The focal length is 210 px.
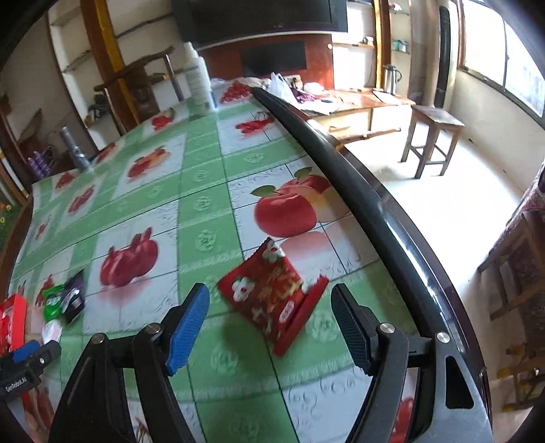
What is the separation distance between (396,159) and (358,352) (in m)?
1.701

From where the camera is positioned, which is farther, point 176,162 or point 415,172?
point 415,172

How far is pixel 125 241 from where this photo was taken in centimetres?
19.6

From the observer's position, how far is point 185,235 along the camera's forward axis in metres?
0.186

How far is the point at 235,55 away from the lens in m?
1.067

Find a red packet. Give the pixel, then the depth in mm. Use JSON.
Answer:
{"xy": [273, 296], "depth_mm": 119}

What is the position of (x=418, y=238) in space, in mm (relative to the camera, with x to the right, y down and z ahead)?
(135, 7, 155)

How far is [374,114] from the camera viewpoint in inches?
53.14

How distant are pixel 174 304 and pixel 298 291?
0.098 metres

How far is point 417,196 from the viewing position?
3.656 feet

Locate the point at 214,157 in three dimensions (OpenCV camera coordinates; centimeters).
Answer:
(-7.4, -9.8, 26.3)

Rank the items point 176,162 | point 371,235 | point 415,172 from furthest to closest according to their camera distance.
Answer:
point 415,172, point 176,162, point 371,235

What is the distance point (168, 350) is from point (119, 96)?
5.057ft

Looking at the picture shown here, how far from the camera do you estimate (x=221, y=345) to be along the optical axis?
0.123 meters

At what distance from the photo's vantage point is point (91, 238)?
0.212 meters

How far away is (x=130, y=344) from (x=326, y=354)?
0.107m

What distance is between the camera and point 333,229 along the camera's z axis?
165 millimetres

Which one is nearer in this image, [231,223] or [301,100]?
[231,223]
